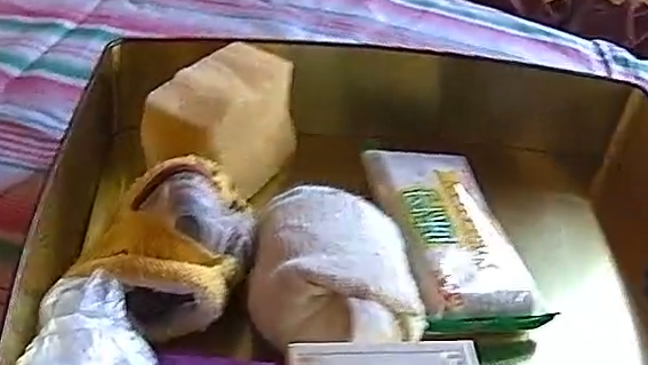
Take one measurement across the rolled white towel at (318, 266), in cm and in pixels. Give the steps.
Real size ~ 5.5 cm
Opposite edges: (247, 276), (406, 256)
Size in the image = sqrt((406 - 247)**2 + (276 - 256)**2) = 160 px
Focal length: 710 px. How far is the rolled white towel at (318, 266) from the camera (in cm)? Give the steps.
Depth = focal length * real size / size in the image = 710 * 5.5 / 160 = 24.4 cm
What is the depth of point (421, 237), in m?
0.28
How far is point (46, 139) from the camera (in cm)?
32.2
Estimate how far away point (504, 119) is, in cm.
35.7
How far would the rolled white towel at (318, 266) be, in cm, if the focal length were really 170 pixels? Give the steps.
Depth = focal length * real size / size in the image = 170 * 5.5 / 160 = 5.8 cm
